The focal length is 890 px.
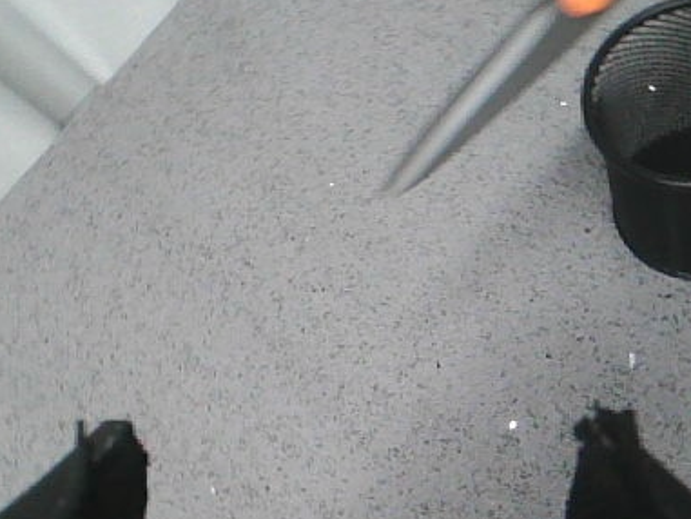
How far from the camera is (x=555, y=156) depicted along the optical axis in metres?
0.463

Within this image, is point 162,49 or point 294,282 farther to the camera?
point 162,49

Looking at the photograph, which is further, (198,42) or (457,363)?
(198,42)

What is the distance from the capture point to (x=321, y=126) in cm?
52.4

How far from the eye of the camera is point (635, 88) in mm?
392

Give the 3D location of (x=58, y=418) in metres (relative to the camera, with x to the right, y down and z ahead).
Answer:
(-0.157, 0.087, 0.498)

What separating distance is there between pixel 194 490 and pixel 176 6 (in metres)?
0.331

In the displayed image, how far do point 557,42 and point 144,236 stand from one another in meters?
0.359

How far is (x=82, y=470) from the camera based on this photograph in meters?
0.096

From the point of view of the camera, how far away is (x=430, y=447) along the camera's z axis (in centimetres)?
42.1

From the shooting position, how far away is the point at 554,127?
471 mm

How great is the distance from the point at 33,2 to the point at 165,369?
237 mm

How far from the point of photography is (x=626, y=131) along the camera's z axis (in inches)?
16.32

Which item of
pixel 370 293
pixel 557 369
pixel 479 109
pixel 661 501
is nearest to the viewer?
pixel 661 501

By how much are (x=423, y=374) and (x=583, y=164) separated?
136 millimetres

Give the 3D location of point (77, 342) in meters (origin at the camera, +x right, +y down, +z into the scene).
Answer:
(-0.153, 0.047, 0.516)

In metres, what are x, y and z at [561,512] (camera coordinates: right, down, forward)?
(0.093, 0.109, 0.390)

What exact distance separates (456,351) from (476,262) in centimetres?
4.8

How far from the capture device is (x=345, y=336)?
1.513 ft

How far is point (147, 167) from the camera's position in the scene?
555 mm

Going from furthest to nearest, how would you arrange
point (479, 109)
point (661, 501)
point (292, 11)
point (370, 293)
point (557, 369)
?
point (292, 11) → point (370, 293) → point (557, 369) → point (479, 109) → point (661, 501)

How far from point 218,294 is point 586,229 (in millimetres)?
201

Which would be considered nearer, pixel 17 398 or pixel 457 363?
pixel 457 363
